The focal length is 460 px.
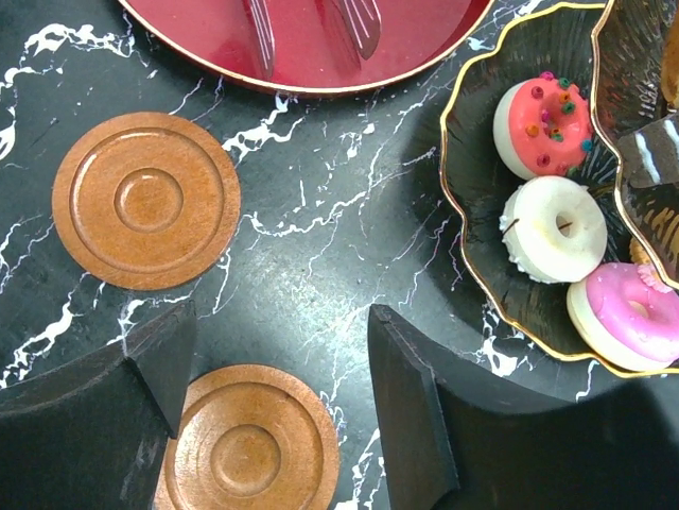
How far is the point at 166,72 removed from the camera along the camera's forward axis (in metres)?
0.29

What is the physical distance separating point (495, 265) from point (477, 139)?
8.4 cm

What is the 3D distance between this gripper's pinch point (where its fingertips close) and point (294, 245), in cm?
14.9

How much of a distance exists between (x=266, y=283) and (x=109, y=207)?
4.10 inches

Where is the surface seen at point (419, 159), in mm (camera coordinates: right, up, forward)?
(54, 65, 323)

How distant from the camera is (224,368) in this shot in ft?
0.86

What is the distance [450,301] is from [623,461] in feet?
0.92

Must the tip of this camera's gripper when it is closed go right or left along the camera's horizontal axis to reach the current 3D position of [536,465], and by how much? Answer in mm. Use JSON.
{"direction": "right", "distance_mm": 41}

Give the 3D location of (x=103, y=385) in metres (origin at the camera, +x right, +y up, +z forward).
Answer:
(-0.042, -0.023, 0.079)

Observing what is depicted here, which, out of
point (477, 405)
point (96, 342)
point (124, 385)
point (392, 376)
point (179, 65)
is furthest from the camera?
point (179, 65)

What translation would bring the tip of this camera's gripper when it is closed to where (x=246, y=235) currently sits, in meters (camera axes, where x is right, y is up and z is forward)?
(-0.039, 0.032, 0.140)

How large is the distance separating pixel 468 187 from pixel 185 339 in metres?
0.22

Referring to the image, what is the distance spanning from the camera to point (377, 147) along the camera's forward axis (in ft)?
1.04

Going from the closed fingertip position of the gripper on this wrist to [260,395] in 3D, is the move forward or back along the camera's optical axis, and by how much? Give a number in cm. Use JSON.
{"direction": "forward", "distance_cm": 11.9}

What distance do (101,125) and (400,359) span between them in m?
0.25

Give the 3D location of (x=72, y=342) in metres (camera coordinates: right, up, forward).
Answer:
(-0.156, -0.051, 0.255)

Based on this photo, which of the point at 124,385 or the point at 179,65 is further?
the point at 179,65

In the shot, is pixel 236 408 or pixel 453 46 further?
pixel 453 46

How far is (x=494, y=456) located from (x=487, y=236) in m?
0.26

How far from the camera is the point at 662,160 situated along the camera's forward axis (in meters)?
0.18

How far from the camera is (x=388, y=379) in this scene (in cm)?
11.4

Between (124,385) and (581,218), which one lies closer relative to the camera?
(124,385)

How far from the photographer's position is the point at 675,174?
0.605 feet

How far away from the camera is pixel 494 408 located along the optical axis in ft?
0.21

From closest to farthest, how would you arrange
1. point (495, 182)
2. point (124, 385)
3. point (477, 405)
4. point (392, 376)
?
point (477, 405) < point (124, 385) < point (392, 376) < point (495, 182)

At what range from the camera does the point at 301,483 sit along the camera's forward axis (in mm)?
267

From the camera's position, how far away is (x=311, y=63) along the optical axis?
311mm
